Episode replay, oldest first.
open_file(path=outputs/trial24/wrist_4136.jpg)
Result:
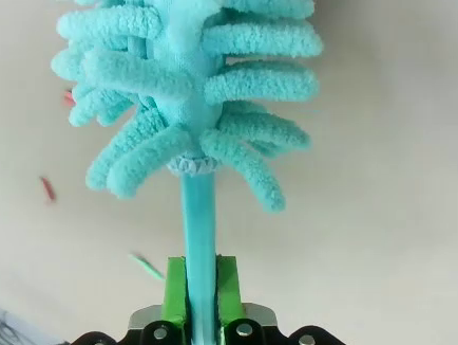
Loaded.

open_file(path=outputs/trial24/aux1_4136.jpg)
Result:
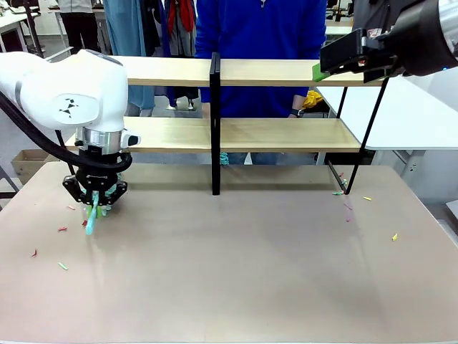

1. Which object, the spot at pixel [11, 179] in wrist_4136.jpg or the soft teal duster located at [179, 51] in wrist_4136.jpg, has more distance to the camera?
The spot at pixel [11, 179] in wrist_4136.jpg
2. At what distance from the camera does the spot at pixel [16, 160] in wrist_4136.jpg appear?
24.9 centimeters
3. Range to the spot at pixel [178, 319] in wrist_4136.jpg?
11.2 centimeters
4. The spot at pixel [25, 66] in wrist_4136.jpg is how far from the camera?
20.9 centimeters
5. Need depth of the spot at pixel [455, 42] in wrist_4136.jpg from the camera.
15.2 centimeters
